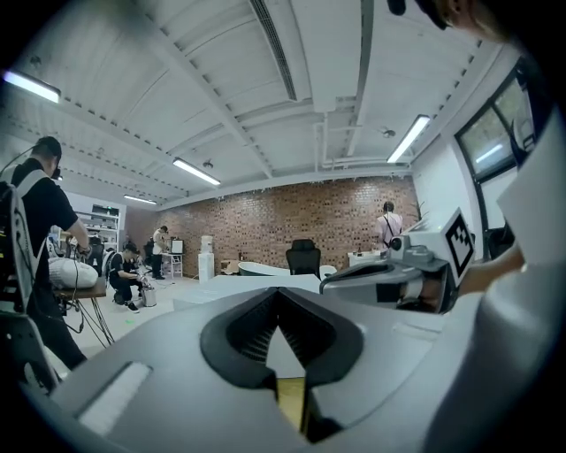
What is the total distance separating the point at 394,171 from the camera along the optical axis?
7.808 ft

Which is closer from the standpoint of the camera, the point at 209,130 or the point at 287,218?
the point at 209,130

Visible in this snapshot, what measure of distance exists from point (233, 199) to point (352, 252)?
123.27 inches

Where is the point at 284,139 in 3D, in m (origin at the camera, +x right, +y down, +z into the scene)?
(0.053, -1.564, 2.145)

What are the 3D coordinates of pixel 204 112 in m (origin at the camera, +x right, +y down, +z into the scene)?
(-1.081, -1.603, 1.382)

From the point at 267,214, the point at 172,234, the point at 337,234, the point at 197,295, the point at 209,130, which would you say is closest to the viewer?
the point at 197,295

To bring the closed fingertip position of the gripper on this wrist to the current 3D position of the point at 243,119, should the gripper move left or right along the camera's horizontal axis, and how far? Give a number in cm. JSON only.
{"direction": "left", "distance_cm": 56.6}

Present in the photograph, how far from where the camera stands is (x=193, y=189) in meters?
3.846

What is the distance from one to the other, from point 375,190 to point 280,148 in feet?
7.344

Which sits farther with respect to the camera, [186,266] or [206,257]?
[186,266]

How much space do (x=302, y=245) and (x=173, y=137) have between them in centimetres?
284.1

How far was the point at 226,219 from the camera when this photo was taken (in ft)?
11.083

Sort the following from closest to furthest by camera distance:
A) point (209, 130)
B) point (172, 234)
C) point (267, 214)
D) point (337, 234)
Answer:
point (209, 130) < point (337, 234) < point (267, 214) < point (172, 234)

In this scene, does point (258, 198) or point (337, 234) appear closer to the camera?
point (337, 234)

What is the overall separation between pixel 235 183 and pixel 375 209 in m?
3.498

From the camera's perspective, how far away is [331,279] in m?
0.146

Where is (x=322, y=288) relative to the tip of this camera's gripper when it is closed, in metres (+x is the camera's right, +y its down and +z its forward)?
(0.038, 0.018, 0.029)

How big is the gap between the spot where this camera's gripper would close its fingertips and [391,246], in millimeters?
161

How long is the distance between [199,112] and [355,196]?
126.31 inches

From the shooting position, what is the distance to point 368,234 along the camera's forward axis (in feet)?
8.265

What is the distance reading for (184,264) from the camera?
3.607 meters

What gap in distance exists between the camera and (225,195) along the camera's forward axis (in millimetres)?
3476

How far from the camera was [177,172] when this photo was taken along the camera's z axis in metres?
2.666

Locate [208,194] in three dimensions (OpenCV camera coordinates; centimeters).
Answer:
(-216.1, -94.8, 359.5)

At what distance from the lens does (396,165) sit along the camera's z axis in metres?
2.413

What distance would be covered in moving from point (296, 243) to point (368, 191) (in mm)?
2094

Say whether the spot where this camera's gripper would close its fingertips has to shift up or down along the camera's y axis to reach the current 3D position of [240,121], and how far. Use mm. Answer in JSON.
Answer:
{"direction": "up", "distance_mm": 1624}
